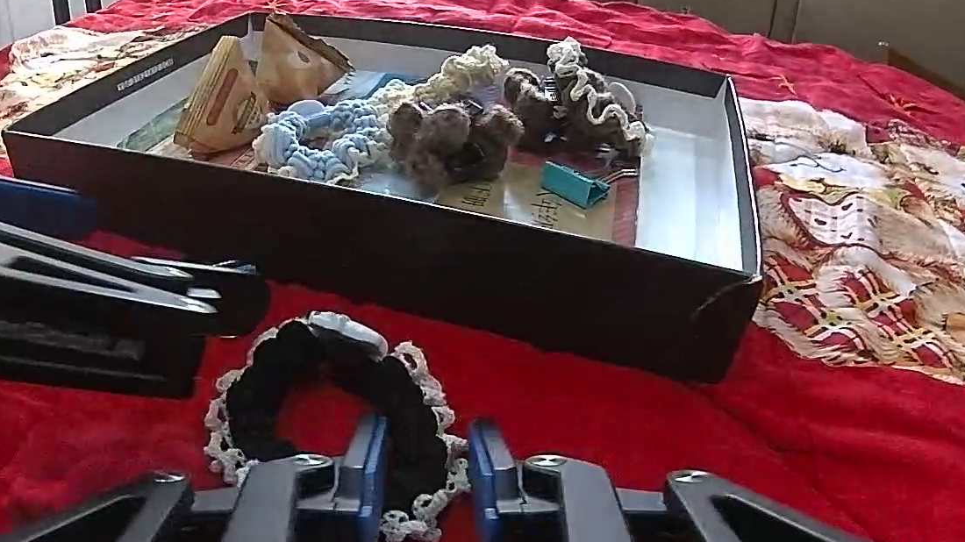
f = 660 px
Does nudging the furry brown hair clip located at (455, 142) toward the left edge of the picture mean closing in on the brown snack packet located at (299, 63) sideways?
=> yes
Splitting the image with a vertical line between the furry brown hair clip and the brown snack packet located at (299, 63), is the brown snack packet located at (299, 63) in the right or left part?
=> left
